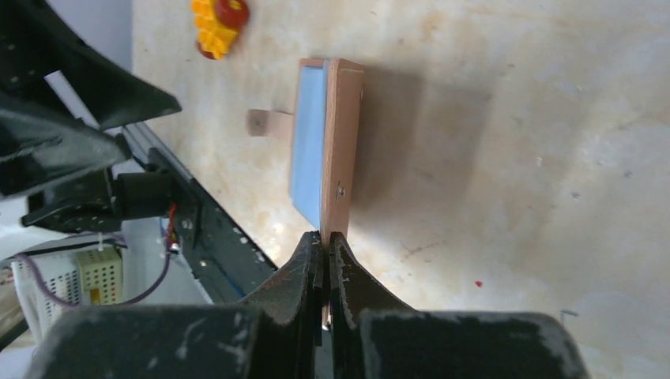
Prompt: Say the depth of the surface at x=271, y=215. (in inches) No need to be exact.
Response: 12

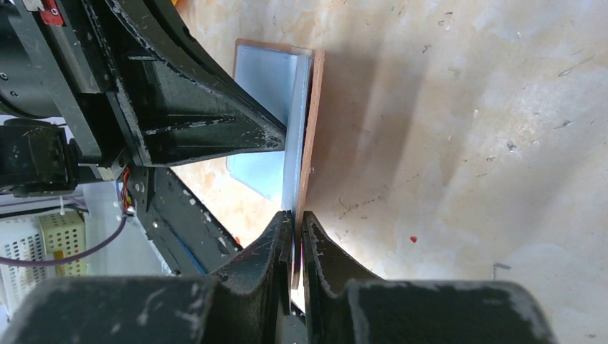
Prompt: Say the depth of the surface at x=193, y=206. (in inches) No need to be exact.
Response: 13

